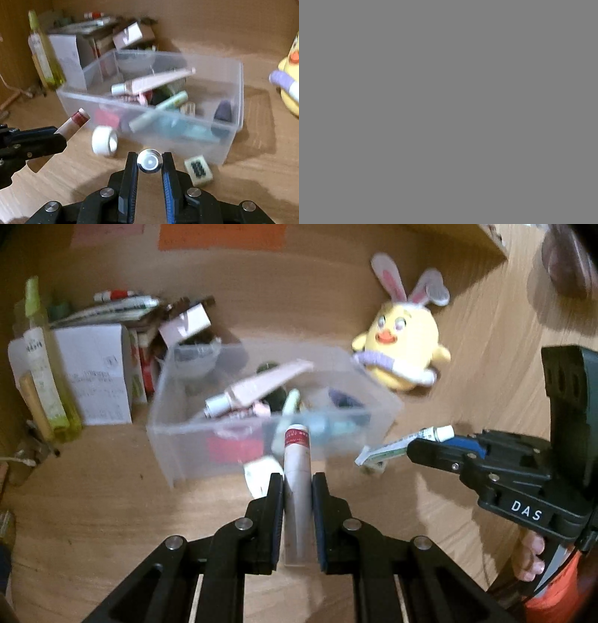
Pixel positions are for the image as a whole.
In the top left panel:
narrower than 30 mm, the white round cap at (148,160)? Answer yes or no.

Yes.

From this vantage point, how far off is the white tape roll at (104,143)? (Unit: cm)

Somewhere near 22.3 cm.

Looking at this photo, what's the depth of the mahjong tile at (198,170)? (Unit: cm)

The mahjong tile at (198,170) sits about 19.2 cm away.

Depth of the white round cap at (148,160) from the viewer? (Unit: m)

Looks like 0.114 m.

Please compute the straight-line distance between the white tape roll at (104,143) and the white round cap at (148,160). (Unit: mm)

Roughly 123 mm in a straight line.

